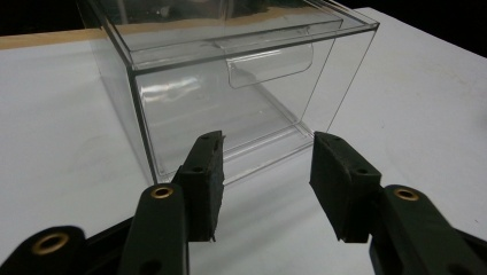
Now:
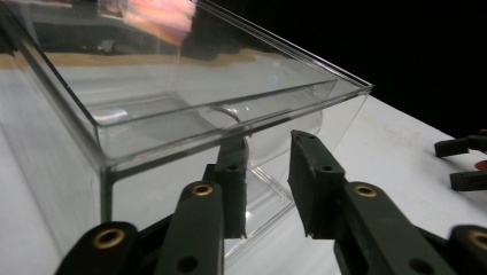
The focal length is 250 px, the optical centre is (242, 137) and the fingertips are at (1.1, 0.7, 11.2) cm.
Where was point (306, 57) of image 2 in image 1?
[324, 4]
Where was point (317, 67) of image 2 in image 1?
[328, 12]
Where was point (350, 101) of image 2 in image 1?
[351, 37]
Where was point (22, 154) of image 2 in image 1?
[114, 95]
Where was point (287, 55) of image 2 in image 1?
[309, 5]
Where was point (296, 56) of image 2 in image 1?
[316, 4]
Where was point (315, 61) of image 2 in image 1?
[330, 5]
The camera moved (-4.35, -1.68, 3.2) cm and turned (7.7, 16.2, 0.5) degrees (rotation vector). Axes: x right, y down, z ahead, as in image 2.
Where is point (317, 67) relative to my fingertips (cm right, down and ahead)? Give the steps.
Match in image 1: (328, 12)
Lens distortion: small
With the camera's turn undone = (328, 12) rotated by (-7.7, -16.2, -0.5) degrees = (251, 56)
Parallax in x = 251 − 317 = -66 px
Pixels from centre = 251 − 242 = 9 px
Depth = (focal length × move right − pixels from centre × move ahead) ÷ parallax = (250 × (-4.35) − 9 × 3.2) ÷ (-66) = (-1087.5 − 28.8) ÷ (-66) = -1116.3 ÷ (-66) = 16.9 cm
Right of the camera = (x − centre x) × depth ÷ focal length = (317 − 242) × 16.9 ÷ 250 = 5.1 cm
Down from the camera = (y − centre y) × depth ÷ focal length = (67 − 137) × 16.9 ÷ 250 = -4.7 cm
From the fingertips = (right, down, depth) − fingertips = (5.1, -4.7, 16.9) − (1.1, 0.7, 11.2) = (4.0, -5.4, 5.7) cm
Between the fingers? no
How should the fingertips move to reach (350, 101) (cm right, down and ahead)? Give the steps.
Match in image 1: (351, 37)
Lens distortion: small
With the camera's turn undone = (351, 37) rotated by (-7.7, -16.2, -0.5) degrees = (271, 80)
Parallax in x = 271 − 350 = -79 px
Pixels from centre = 271 − 242 = 29 px
Depth = (focal length × move right − pixels from centre × move ahead) ÷ parallax = (250 × (-4.35) − 29 × 3.2) ÷ (-79) = (-1087.5 − 92.8) ÷ (-79) = -1180.3 ÷ (-79) = 14.9 cm
Right of the camera = (x − centre x) × depth ÷ focal length = (350 − 242) × 14.9 ÷ 250 = 6.4 cm
Down from the camera = (y − centre y) × depth ÷ focal length = (101 − 137) × 14.9 ÷ 250 = -2.1 cm
From the fingertips = (right, down, depth) − fingertips = (6.4, -2.1, 14.9) − (1.1, 0.7, 11.2) = (5.3, -2.8, 3.7) cm
Between the fingers? no
